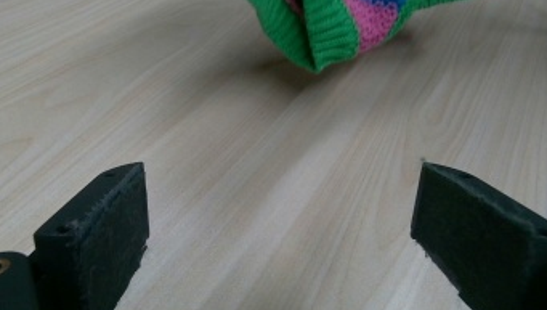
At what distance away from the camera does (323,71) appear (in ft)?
0.768

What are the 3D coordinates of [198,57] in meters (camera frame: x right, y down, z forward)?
(-0.049, -0.064, 0.224)

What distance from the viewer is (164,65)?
8.45 inches

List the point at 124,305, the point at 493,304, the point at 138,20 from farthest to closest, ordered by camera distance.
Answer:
the point at 138,20 > the point at 124,305 > the point at 493,304

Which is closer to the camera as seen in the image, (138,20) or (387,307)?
(387,307)

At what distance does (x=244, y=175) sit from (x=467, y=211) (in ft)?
0.367

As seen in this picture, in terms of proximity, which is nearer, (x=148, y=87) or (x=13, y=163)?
(x=13, y=163)

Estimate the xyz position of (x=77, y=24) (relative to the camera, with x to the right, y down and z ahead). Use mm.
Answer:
(-132, -88, 226)

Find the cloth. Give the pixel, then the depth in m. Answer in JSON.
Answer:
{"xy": [360, 8], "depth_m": 0.183}

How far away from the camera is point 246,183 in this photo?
171 mm

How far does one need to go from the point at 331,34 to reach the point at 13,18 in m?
0.209

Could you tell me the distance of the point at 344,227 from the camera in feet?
0.541

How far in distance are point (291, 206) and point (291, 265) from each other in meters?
0.029

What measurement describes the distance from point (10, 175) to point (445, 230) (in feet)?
0.578

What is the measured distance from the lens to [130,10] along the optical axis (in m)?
0.244

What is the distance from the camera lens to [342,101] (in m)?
0.218

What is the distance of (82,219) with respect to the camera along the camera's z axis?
0.215 feet

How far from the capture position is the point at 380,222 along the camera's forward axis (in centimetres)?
17.0
